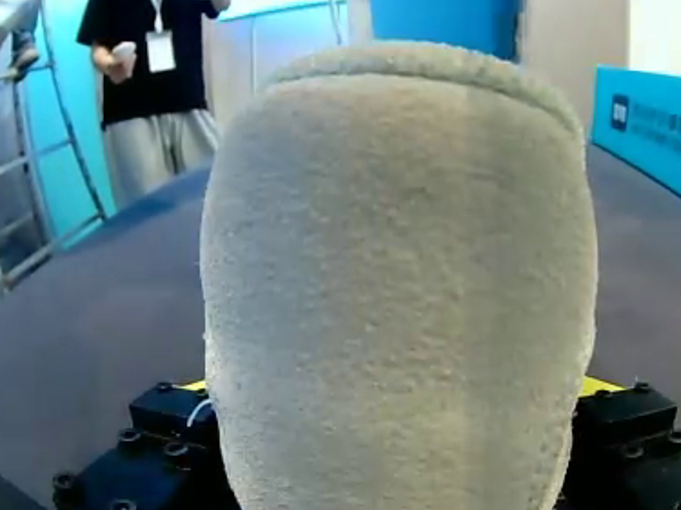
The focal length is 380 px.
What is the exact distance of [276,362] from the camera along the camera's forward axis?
0.06 m

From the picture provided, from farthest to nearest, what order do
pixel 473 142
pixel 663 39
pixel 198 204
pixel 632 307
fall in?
1. pixel 663 39
2. pixel 198 204
3. pixel 632 307
4. pixel 473 142

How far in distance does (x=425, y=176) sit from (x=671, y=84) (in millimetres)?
481

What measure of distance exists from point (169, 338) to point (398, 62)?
0.19m

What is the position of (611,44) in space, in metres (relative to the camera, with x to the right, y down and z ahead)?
(1.112, -0.891, 1.130)

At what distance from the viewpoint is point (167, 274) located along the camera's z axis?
10.02 inches

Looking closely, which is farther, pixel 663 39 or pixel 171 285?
pixel 663 39

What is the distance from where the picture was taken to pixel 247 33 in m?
1.64

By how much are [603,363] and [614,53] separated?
1682 mm

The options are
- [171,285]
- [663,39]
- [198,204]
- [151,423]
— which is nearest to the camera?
[151,423]

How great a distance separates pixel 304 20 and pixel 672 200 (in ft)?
5.75

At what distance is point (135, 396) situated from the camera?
0.15m

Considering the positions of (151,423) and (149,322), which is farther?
(149,322)

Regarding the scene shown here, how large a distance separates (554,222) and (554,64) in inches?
71.09

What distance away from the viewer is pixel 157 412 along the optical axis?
79 mm

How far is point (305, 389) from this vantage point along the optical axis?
5.4 cm

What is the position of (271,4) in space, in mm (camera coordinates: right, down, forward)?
(-373, -1154, 1501)

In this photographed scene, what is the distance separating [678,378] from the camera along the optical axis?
0.391 ft

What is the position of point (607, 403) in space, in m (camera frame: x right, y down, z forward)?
(0.058, 0.036, 0.066)

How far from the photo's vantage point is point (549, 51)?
1.35 metres

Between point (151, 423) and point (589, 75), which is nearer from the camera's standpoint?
point (151, 423)

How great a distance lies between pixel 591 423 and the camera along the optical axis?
63 millimetres

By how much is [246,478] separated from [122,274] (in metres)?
0.25
